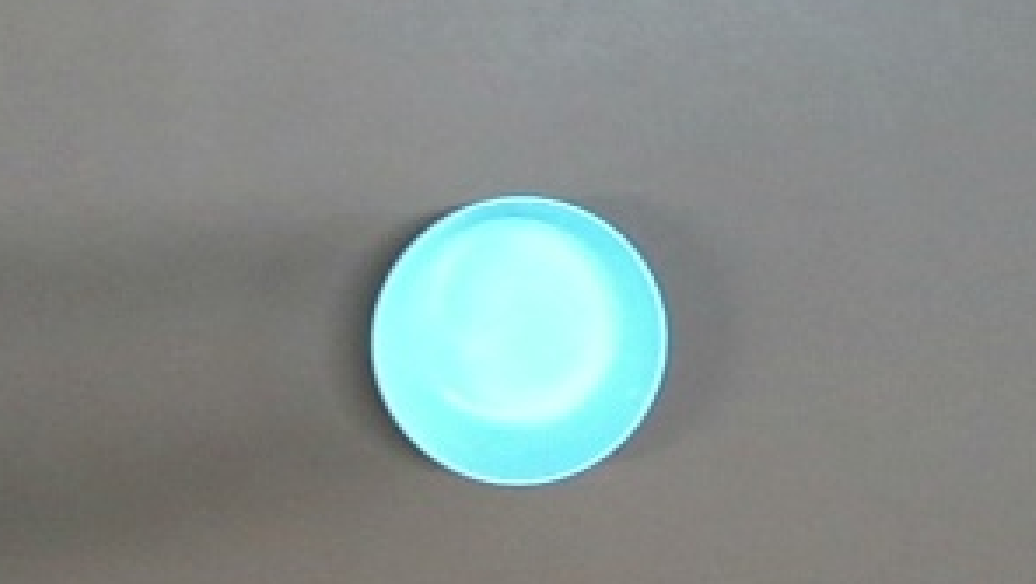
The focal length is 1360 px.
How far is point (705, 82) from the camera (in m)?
0.578
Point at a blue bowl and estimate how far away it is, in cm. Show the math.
Location: (523, 316)
Endpoints: (372, 340), (666, 340)
Size in pixels = 666 - 372 = 294 px
True size ≈ 12.4 cm
Distance = focal length · true size / size in pixels = 1360 · 12.4 / 294 = 57.4 cm
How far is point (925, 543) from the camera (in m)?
0.612
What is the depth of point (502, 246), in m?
0.583
